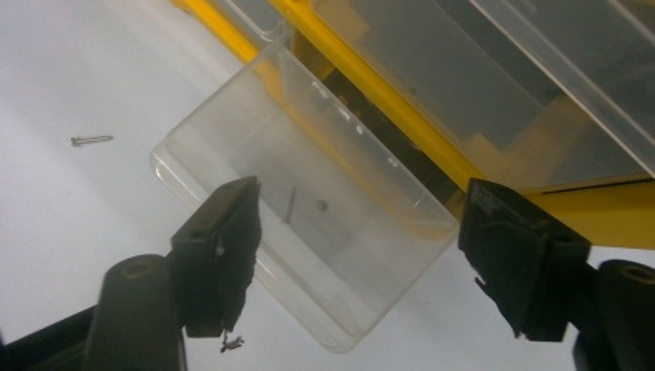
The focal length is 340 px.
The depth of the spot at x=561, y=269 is 6.6 centimetres.
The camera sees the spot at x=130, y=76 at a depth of 24.5 centimetres.
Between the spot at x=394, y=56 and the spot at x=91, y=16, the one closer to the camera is the spot at x=394, y=56.
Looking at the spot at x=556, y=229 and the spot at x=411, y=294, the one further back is the spot at x=411, y=294.
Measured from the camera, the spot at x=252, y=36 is 21.7 centimetres away.
